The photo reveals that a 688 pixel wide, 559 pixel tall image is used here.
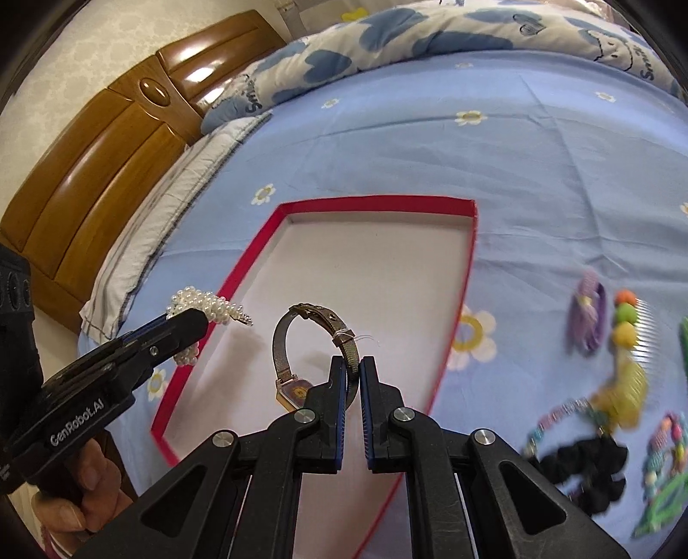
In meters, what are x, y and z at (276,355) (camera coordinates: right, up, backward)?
(-0.043, -0.036, -0.149)

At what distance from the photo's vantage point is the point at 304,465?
0.067 meters

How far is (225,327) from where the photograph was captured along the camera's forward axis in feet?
0.803

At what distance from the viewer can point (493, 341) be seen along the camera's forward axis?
0.482 feet

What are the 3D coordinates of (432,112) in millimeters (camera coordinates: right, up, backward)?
(123, 271, -310)

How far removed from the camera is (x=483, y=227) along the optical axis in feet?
0.631

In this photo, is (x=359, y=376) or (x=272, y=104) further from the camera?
(x=272, y=104)

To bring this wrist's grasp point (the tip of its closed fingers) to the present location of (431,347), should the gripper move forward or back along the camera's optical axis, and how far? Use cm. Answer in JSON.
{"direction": "forward", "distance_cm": 3.2}

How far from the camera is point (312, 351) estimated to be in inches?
7.64

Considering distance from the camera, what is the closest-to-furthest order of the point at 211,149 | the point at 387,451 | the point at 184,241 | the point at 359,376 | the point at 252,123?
the point at 387,451, the point at 359,376, the point at 184,241, the point at 211,149, the point at 252,123

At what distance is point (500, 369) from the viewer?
13.7 centimetres

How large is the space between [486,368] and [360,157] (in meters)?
0.290

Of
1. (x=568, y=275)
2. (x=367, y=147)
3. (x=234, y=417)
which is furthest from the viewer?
(x=367, y=147)

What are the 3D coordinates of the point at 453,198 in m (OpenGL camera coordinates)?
(0.081, 0.075, -0.184)

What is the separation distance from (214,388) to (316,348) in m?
0.111

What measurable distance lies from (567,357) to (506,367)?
4.4cm

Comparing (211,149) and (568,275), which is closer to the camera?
(568,275)

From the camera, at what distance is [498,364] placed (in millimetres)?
139

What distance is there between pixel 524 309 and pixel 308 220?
0.227 m

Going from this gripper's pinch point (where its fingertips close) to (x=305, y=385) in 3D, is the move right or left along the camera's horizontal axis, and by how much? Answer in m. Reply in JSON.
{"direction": "left", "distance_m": 0.026}

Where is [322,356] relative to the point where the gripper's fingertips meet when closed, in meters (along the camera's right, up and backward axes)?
(-0.021, -0.008, -0.060)

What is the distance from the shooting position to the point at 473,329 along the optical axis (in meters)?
0.157

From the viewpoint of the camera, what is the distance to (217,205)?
43.2 centimetres

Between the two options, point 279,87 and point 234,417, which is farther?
point 279,87

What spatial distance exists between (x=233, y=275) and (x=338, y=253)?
109mm

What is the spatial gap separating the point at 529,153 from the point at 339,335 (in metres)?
0.273

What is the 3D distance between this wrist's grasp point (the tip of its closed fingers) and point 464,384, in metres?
0.071
